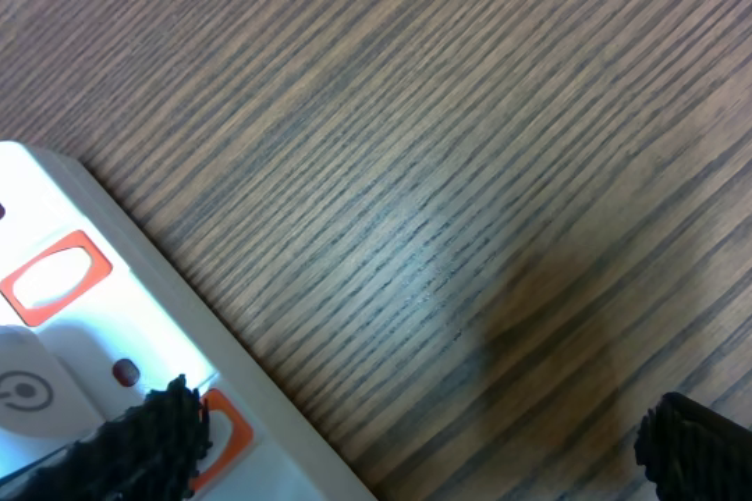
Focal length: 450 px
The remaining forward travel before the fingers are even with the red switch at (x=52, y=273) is 2 cm.
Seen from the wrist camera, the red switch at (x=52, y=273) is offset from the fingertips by 9 cm left.
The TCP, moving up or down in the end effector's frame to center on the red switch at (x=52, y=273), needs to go 2 cm up.
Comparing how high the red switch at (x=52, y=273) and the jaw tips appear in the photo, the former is higher.
